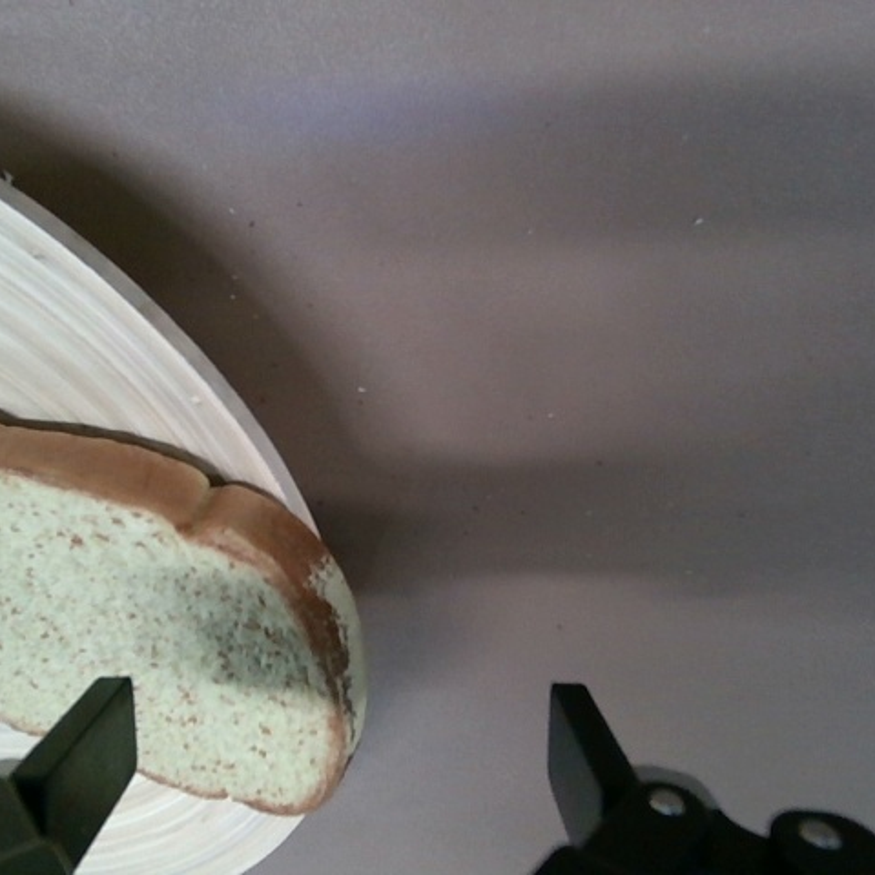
Query: how much to nudge the hand left or right for the bread at (68, 560)
Result: Left 6.9 cm.
Query: How far must I push the gripper forward so the fingertips line up with the bread at (68, 560)?
Result: About 1.3 cm.
